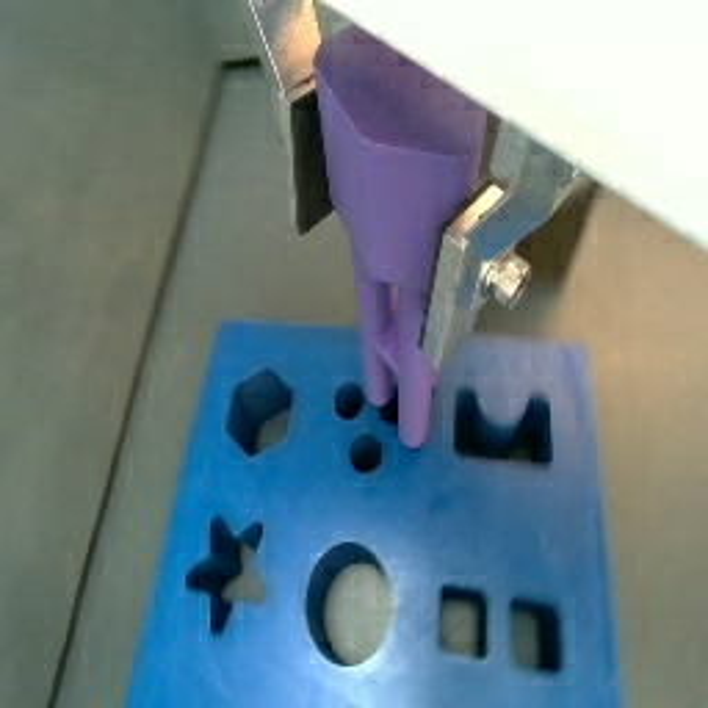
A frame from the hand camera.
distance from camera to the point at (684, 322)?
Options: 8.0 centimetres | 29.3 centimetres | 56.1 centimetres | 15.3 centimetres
29.3 centimetres
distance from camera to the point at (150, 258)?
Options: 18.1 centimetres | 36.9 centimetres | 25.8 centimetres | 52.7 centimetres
36.9 centimetres
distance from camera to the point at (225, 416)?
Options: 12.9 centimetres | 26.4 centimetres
26.4 centimetres
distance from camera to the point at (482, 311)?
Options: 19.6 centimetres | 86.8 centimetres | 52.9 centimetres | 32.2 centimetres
32.2 centimetres
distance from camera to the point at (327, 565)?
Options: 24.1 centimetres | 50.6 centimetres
24.1 centimetres
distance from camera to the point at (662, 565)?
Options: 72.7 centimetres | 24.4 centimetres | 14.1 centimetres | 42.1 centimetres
24.4 centimetres
